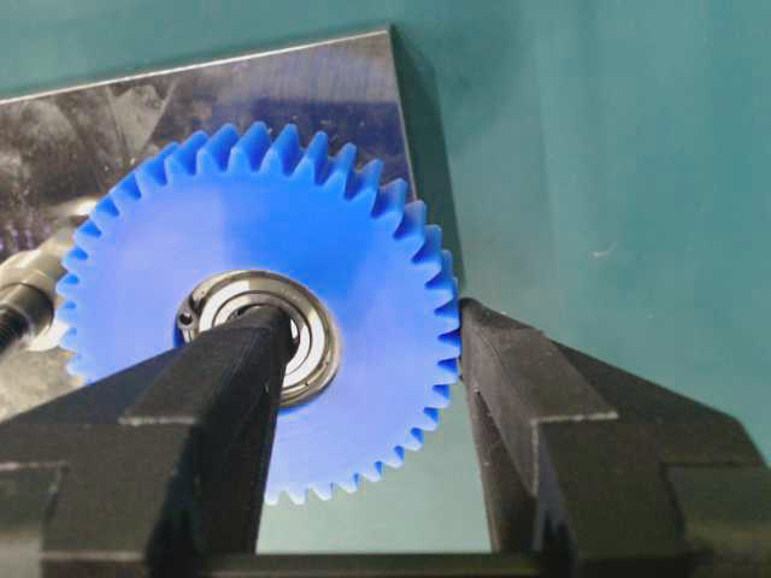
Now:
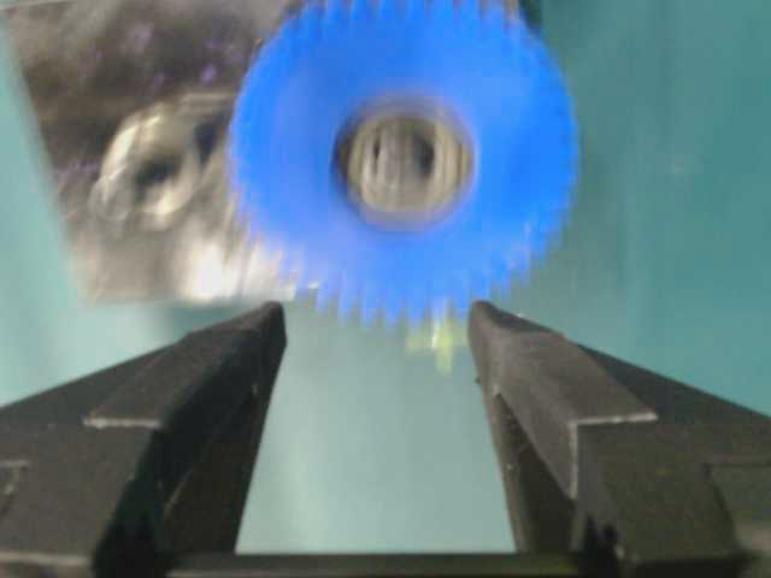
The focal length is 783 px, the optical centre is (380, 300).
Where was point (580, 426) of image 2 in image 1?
on the gripper
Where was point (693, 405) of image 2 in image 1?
on the gripper
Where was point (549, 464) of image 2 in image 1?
on the gripper
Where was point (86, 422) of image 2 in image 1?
on the gripper
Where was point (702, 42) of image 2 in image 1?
[623, 143]
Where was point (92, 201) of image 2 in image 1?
out of view
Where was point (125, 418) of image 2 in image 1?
on the gripper
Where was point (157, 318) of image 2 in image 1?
hidden
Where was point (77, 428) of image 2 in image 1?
on the gripper
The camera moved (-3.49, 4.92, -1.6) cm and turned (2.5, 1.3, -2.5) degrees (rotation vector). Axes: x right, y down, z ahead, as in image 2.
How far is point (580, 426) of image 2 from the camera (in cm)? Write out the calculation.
Match in image 1: it moves with the camera, so can't triangulate
Depth ≈ 9.2 cm
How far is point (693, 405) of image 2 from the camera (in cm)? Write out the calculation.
Match in image 1: it moves with the camera, so can't triangulate
Depth ≈ 9.5 cm
